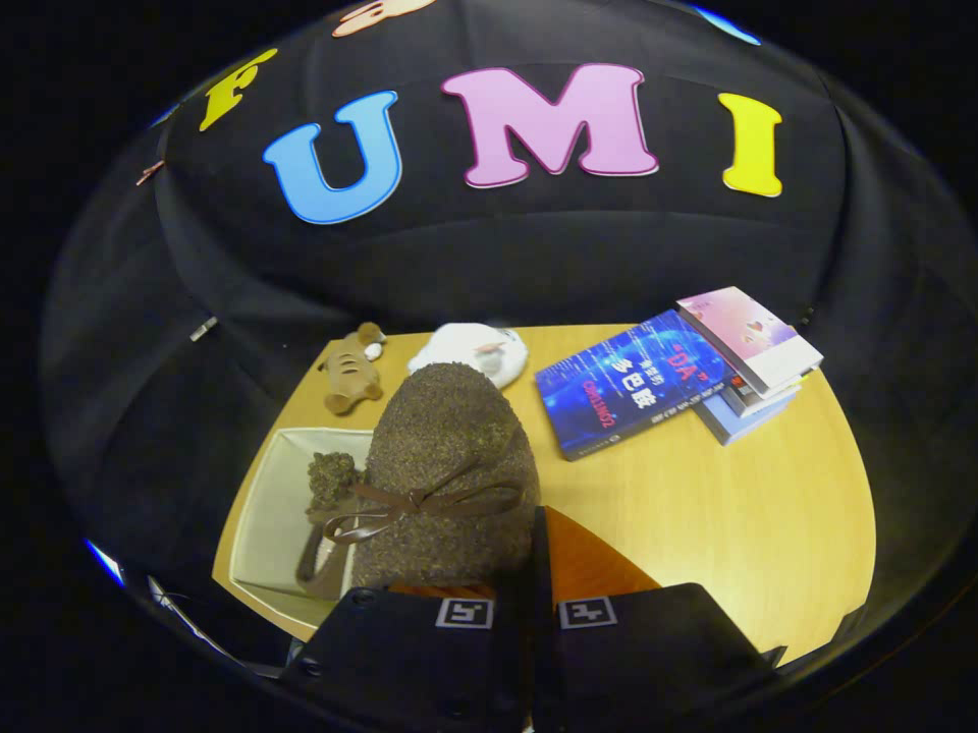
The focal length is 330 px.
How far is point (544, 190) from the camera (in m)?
0.543
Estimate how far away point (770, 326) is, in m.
0.465
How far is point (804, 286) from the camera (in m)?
0.636
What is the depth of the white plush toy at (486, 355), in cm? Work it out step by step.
True size ≈ 17.3 cm
Edge pixels: (424, 344), (526, 362)
Size in pixels = √((526 − 424)² + (362 − 344)²) = 104 px
Distance = focal length × true size / size in pixels = 330 × 17.3 / 104 = 54.9 cm
